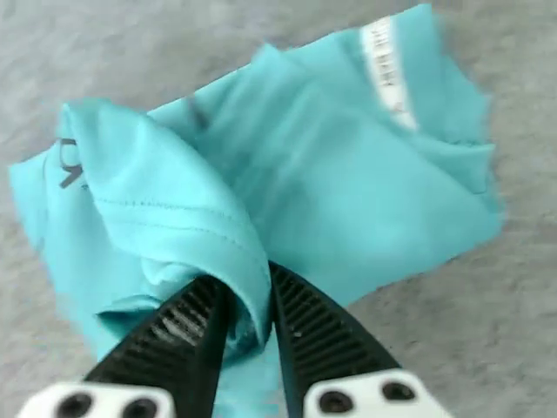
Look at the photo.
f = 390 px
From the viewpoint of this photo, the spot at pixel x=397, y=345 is 0.22 meters away.
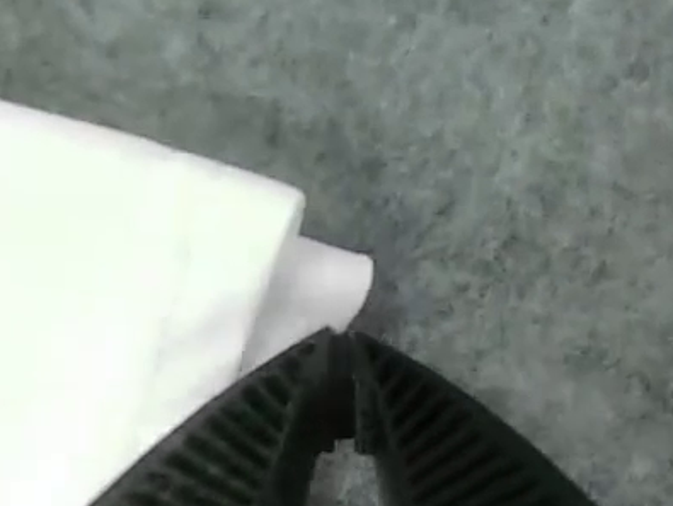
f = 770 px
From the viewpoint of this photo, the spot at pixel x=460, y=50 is 0.13 meters away.
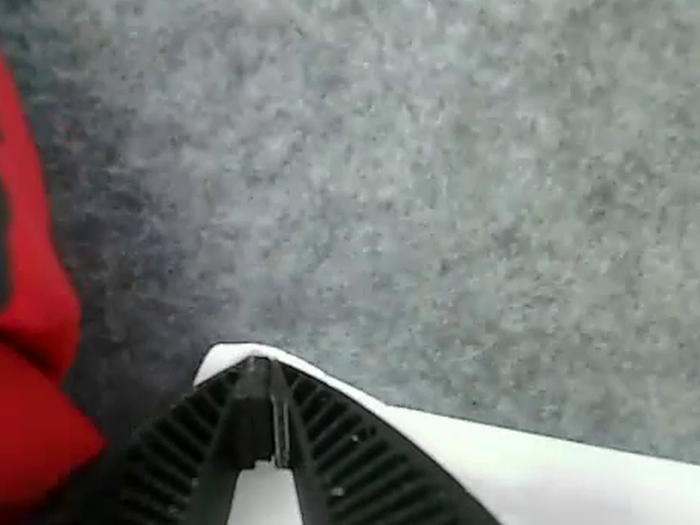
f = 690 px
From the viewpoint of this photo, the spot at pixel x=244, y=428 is 0.12 meters away.
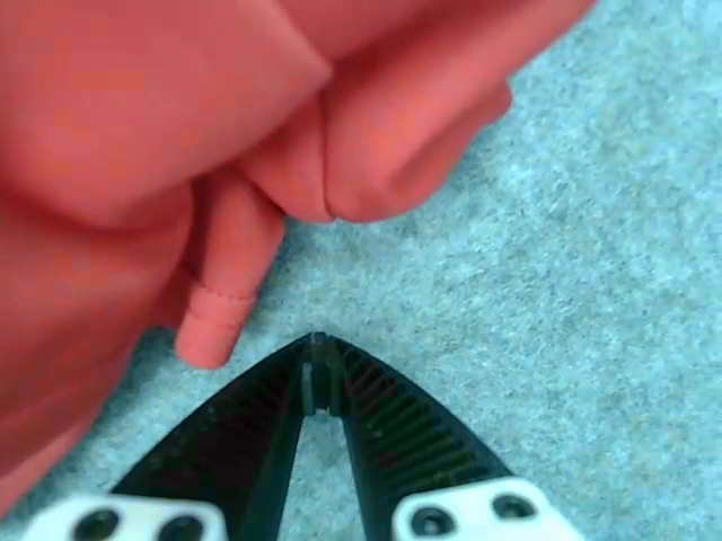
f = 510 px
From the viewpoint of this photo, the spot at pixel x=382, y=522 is 0.08 meters away.
